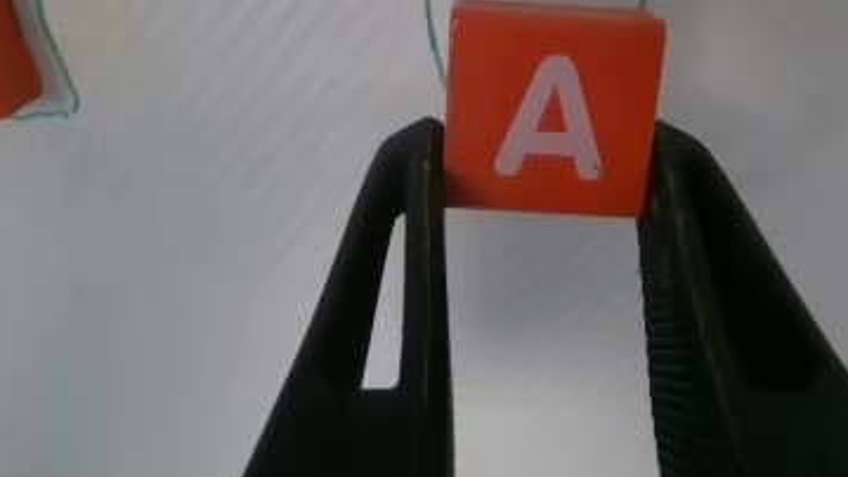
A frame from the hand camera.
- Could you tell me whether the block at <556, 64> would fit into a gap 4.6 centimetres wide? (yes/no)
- Yes.
